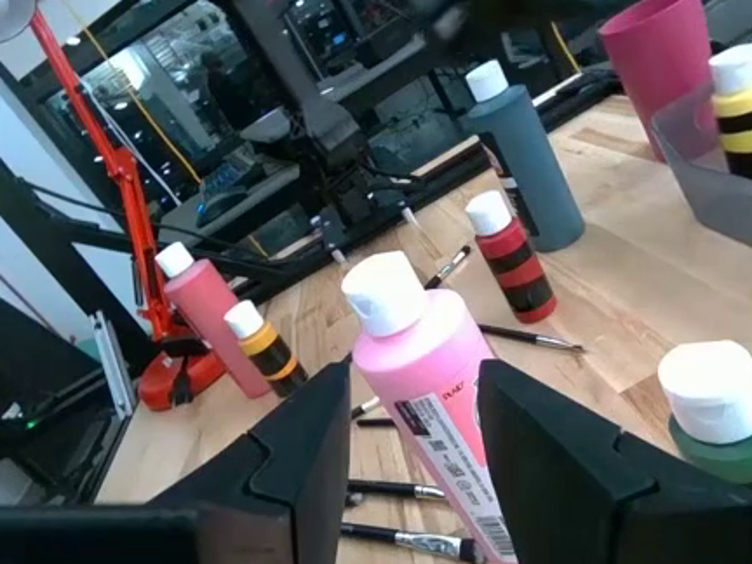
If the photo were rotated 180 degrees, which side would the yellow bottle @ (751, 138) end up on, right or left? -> left
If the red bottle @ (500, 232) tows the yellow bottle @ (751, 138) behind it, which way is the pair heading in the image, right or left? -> left
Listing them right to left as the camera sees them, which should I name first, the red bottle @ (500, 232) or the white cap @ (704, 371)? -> the white cap
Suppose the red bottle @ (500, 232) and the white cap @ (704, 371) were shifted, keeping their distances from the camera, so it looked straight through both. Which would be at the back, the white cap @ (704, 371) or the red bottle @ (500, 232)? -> the red bottle
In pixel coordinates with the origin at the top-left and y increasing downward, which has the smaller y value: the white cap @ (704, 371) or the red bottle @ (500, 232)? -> the red bottle
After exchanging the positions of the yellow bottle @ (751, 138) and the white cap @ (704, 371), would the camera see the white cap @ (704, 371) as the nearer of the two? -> no
